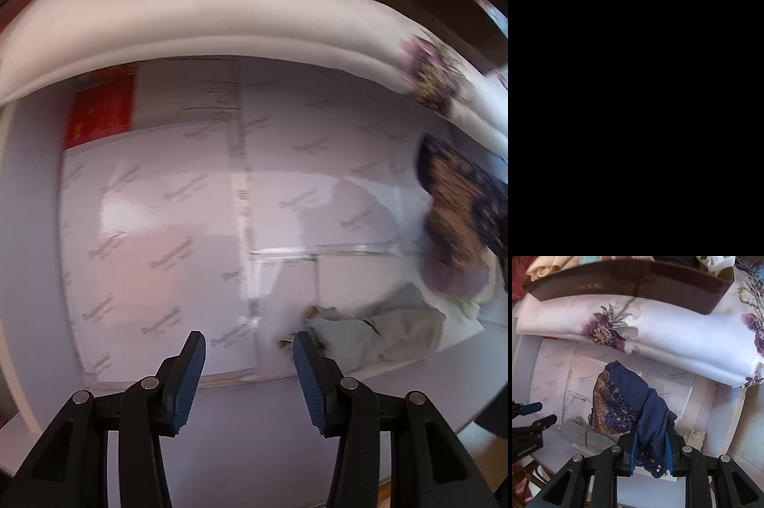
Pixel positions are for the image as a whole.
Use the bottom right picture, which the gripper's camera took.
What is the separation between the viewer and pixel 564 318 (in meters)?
0.149

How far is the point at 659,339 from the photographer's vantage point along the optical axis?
0.128 meters

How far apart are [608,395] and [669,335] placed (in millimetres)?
85

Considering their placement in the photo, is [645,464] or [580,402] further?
[580,402]

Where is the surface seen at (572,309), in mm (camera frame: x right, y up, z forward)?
(-95, 102, 145)

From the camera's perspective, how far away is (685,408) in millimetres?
229

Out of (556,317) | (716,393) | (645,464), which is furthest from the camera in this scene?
(716,393)

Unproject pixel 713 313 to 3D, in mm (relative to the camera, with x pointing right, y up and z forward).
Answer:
(84, 81, 114)

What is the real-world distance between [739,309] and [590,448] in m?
0.357

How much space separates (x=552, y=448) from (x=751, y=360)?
1.395 ft

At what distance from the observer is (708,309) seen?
0.103 m

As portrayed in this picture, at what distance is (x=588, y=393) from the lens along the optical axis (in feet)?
0.829

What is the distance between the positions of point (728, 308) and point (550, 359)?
1.236 feet

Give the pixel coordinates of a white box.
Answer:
[519,362]

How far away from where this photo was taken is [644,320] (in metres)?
0.128

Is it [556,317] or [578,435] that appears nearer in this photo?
[556,317]

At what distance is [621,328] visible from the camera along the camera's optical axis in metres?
0.135

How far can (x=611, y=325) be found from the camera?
0.448 feet

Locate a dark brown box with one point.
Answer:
(620, 285)
